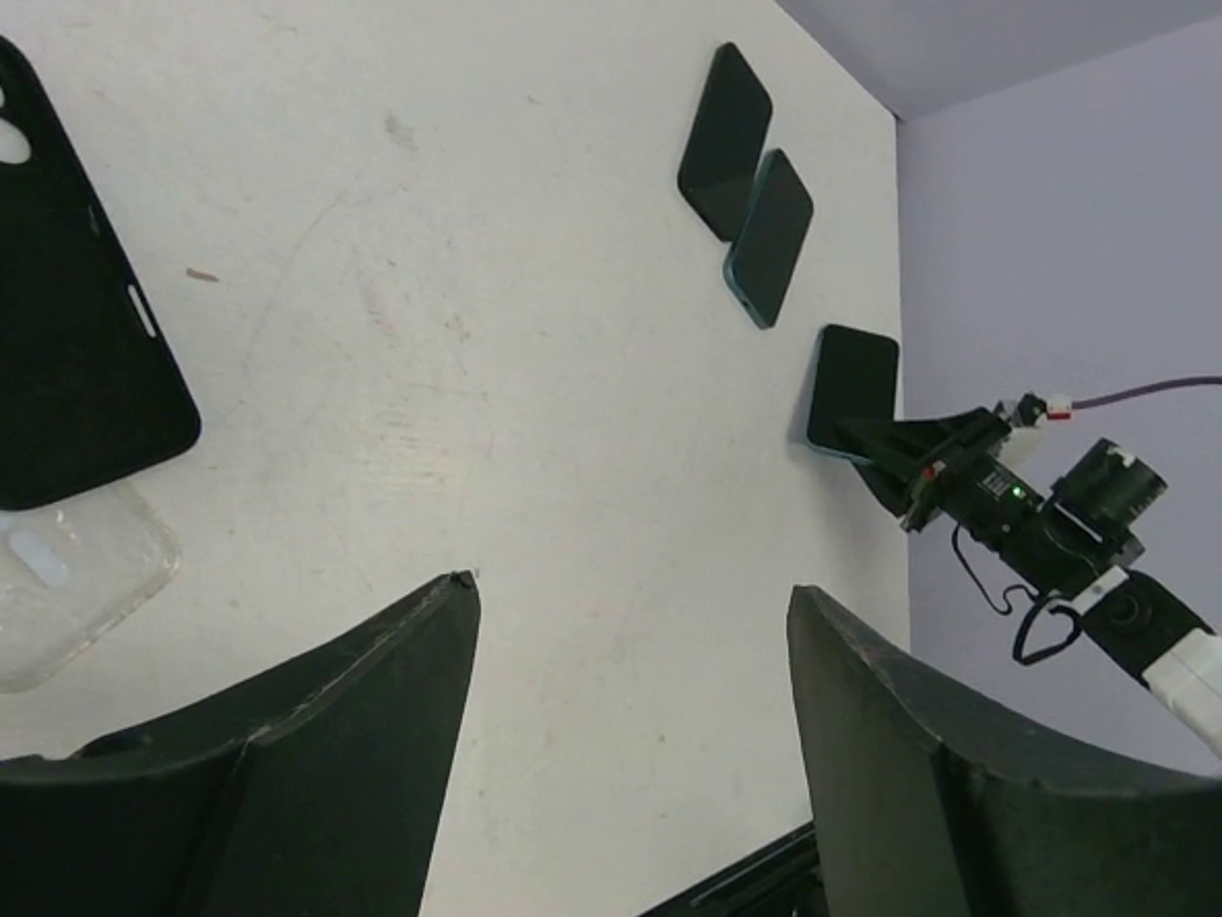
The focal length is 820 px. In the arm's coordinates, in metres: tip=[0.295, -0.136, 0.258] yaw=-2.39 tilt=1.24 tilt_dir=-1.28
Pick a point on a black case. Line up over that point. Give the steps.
Black case: pixel (98, 407)
Where the gripper would land: (134, 598)
Error right in the image ≈ -0.020 m
Error up in the image ≈ 0.068 m
Image right, in the arm's axes = (cos(yaw), sin(yaw)) = (cos(-2.39), sin(-2.39)) = (-0.731, -0.683)
Image up, in the arm's axes = (-sin(yaw), cos(yaw)) = (0.683, -0.731)
Move = error right × image right + error up × image up = -0.020 × (-0.731, -0.683) + 0.068 × (0.683, -0.731) = (0.061, -0.036) m
Target = tip + move = (0.295, -0.136) + (0.061, -0.036) = (0.356, -0.172) m
Length of the move = √(0.061² + (-0.036)²) = 0.071 m
Lined up to begin with (within 0.02 m)? 0.071 ≥ 0.02, so no
